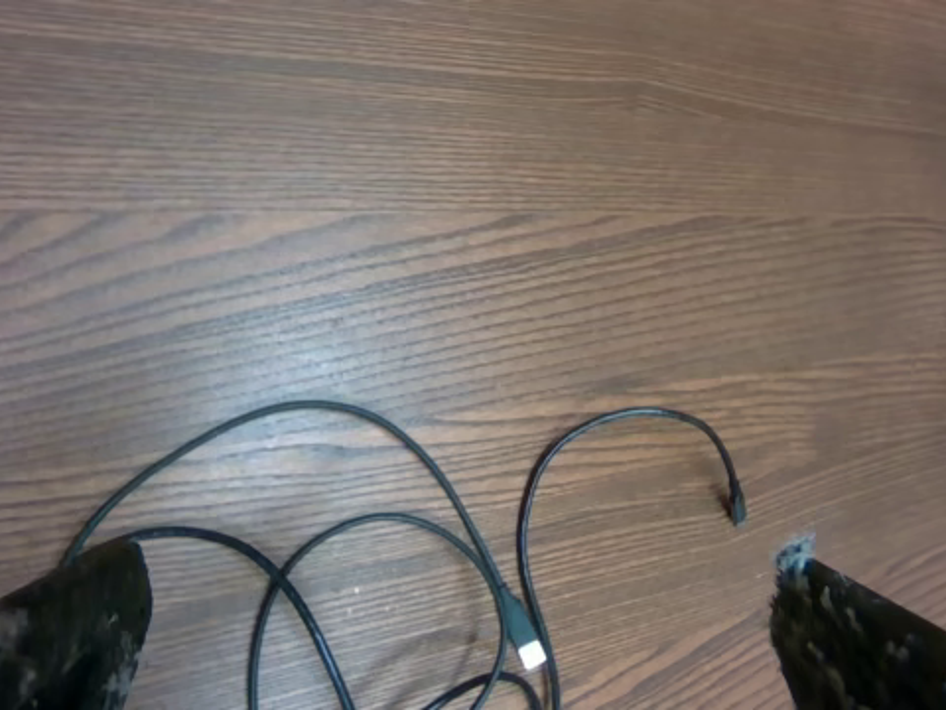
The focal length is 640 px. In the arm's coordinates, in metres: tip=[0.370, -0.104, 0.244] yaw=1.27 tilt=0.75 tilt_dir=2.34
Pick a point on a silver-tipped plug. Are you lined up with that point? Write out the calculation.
Silver-tipped plug: pixel (527, 653)
Going straight down, the gripper lands at: (263, 506)
Error right in the picture ≈ 0.149 m
Error up in the picture ≈ -0.083 m
Picture right, in the arm's axes = (cos(yaw), sin(yaw)) = (cos(1.27), sin(1.27)) = (0.296, 0.955)
Picture up, in the arm's axes = (-sin(yaw), cos(yaw)) = (-0.955, 0.296)
Move = error right × picture right + error up × picture up = 0.149 × (0.296, 0.955) + (-0.083) × (-0.955, 0.296) = (0.123, 0.118) m
Target = tip + move = (0.370, -0.104) + (0.123, 0.118) = (0.493, 0.014) m
Distance to move = √(0.123² + 0.118²) = 0.170 m
Lined up (within 0.02 m)? 0.170 ≥ 0.02, so no
